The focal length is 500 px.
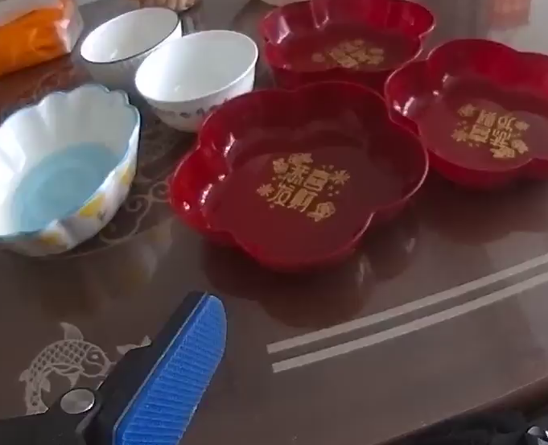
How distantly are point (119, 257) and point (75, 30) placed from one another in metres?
0.40

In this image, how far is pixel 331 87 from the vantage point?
396mm

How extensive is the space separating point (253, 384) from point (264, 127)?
213mm

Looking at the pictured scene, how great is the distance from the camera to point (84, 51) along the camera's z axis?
1.559 ft

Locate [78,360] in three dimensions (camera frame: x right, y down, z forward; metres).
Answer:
(-0.139, 0.095, 0.317)

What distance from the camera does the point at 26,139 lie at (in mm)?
437

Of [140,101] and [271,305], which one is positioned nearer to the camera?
[271,305]

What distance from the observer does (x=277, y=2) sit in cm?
58.8

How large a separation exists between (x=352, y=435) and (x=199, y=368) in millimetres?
181

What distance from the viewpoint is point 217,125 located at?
397mm

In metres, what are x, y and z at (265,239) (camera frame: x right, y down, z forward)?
(-0.006, 0.012, 0.347)

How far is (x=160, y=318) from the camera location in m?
0.33

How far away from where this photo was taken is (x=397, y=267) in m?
0.32

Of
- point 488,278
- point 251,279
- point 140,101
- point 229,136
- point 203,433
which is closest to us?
point 203,433

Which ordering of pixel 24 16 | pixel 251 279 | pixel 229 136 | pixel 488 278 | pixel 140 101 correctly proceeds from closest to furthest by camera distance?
pixel 488 278 < pixel 251 279 < pixel 229 136 < pixel 140 101 < pixel 24 16

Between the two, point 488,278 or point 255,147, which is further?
point 255,147

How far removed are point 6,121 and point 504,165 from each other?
1.471 feet

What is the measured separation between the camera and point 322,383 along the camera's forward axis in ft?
0.92

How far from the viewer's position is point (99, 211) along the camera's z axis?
1.169 ft

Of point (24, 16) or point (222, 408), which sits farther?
point (24, 16)

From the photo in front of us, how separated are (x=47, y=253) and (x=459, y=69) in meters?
0.39

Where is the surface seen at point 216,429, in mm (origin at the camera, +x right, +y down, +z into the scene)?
(-39, 120, 273)

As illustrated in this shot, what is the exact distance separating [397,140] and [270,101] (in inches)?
4.42
